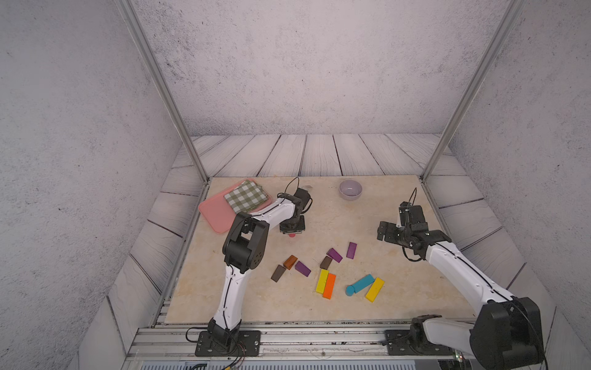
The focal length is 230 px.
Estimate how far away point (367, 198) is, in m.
1.150
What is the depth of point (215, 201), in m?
1.136
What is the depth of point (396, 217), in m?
1.073
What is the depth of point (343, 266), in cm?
92.3
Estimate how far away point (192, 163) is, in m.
1.155
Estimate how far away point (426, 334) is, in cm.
63.5
